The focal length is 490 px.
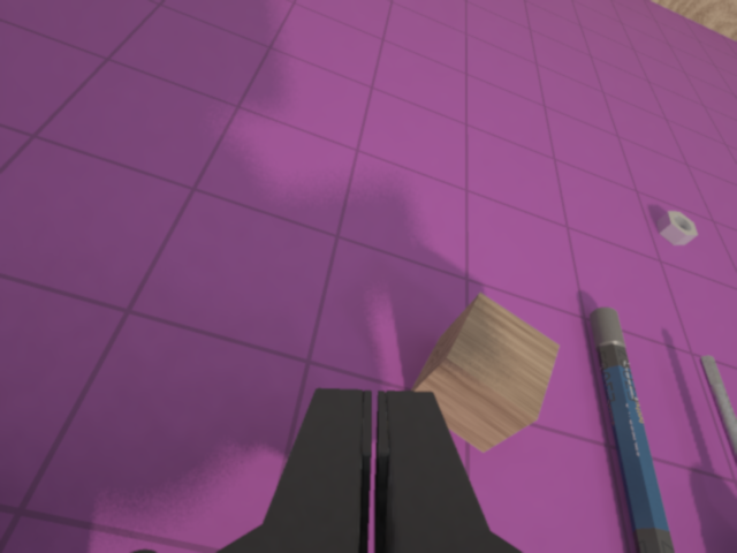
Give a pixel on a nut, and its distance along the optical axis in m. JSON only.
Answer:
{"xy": [676, 228], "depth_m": 0.202}

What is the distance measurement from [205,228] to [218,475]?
64mm

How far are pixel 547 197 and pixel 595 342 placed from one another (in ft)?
0.223

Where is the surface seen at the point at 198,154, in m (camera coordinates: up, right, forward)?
(0.036, -0.051, 0.147)

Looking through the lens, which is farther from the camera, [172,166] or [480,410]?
[172,166]

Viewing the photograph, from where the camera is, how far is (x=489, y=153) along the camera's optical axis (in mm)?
201

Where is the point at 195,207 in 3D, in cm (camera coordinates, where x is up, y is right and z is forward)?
(1.9, -4.8, 13.5)

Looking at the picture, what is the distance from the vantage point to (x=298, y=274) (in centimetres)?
13.4

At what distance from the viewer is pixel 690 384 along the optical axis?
0.160m

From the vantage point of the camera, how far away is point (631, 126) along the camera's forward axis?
0.263 meters

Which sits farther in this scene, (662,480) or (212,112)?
(212,112)

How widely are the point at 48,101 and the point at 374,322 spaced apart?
4.40 inches

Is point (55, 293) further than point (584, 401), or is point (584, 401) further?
point (584, 401)

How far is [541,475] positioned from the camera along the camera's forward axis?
12.2 cm

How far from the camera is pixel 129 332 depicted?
10.9 centimetres

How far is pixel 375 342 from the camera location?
0.129 m

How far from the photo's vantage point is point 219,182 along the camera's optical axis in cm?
14.3

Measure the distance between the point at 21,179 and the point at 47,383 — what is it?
5.7 cm

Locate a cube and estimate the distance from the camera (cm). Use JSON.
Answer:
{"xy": [488, 373], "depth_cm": 10.6}
